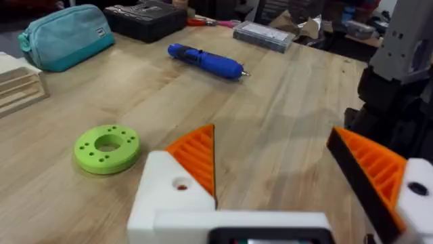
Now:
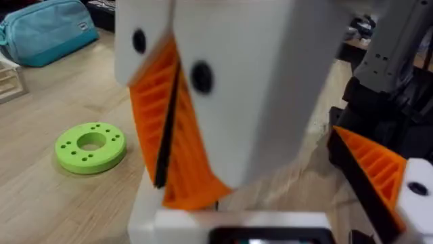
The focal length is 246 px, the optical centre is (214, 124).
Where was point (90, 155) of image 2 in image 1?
[106, 156]
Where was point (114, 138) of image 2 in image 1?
[129, 140]
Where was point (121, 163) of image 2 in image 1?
[136, 164]
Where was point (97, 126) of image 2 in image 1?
[113, 128]
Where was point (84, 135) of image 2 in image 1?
[101, 137]
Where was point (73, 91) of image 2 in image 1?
[91, 94]
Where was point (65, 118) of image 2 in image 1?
[84, 121]
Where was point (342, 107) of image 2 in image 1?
[357, 108]
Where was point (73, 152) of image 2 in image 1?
[91, 153]
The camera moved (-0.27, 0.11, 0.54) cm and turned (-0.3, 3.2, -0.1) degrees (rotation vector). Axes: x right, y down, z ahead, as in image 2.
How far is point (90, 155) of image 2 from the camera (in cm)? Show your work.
Match in image 1: (106, 156)
Lens distortion: small
With the camera's turn undone = (106, 156) rotated by (0.3, -3.2, 0.1) degrees = (89, 155)
Shift in x = 89 − 90 = -1 px, too small to triangulate
Estimated depth ≈ 32.6 cm
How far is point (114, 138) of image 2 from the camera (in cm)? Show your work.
Match in image 1: (129, 140)
Lens distortion: small
With the camera's turn undone = (129, 140) rotated by (0.3, -3.2, 0.1) degrees = (113, 139)
Shift in x = 113 − 114 = -1 px, too small to triangulate
Estimated depth ≈ 35.6 cm
